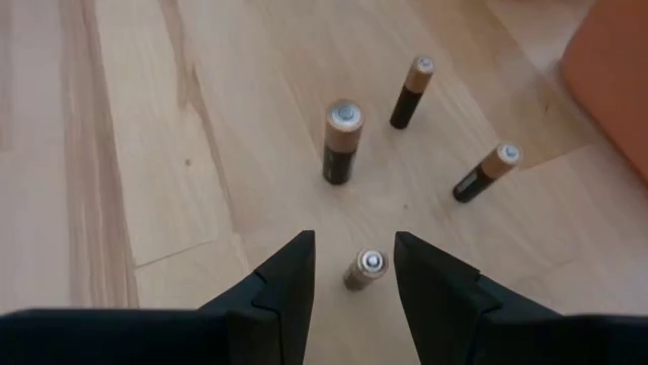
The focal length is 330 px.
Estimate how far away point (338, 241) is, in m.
0.146
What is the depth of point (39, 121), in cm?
16.6
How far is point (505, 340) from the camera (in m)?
0.051
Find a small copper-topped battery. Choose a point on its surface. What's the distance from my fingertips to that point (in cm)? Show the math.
Where the fingertips would meet: at (357, 239), depth ≈ 10.9 cm
Small copper-topped battery: at (345, 118), depth ≈ 11.5 cm
Ahead = object depth - fingertip depth = 11.5 - 10.9 = 0.6 cm
Right of the fingertips ≈ -0.4 cm
Down from the fingertips ≈ -4.1 cm
Total distance = sqrt(ahead^2 + right^2 + down^2) = sqrt(0.6^2 + (-0.4)^2 + (-4.1)^2) = 4.2 cm
